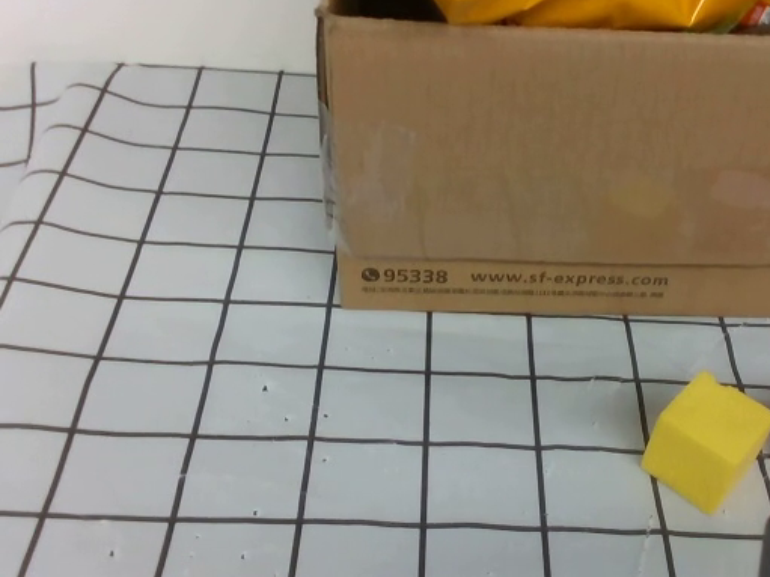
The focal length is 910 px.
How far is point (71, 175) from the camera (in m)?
0.506
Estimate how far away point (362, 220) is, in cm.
40.3
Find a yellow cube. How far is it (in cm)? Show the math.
Pixel: (708, 437)
Edge pixels: (672, 487), (739, 392)
Apparent size = √((739 − 672)² + (487 − 392)²) = 116 px
True size ≈ 4.9 cm
Depth = focal length × true size / apparent size = 910 × 4.9 / 116 = 38.4 cm
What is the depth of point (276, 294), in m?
0.456
